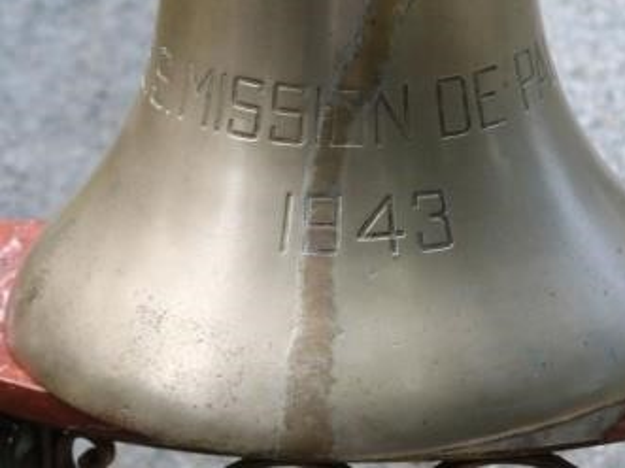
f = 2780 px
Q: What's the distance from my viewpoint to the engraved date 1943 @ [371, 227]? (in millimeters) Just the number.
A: 1588
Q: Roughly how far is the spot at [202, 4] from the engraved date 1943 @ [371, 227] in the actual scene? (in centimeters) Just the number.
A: 16.8
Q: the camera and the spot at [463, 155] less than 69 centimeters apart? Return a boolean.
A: False
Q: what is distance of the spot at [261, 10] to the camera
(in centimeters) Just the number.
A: 160.3
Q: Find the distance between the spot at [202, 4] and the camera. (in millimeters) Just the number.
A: 1636
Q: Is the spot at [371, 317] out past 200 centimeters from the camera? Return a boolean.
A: False
